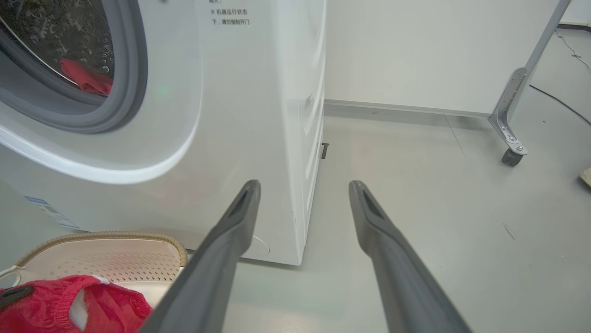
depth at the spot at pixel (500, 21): 54.2 centimeters.
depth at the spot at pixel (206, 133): 22.9 centimeters.
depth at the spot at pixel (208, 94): 19.7 centimeters.
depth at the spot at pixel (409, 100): 74.8 centimeters.
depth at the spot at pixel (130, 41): 19.2 centimeters.
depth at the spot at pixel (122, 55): 20.1 centimeters.
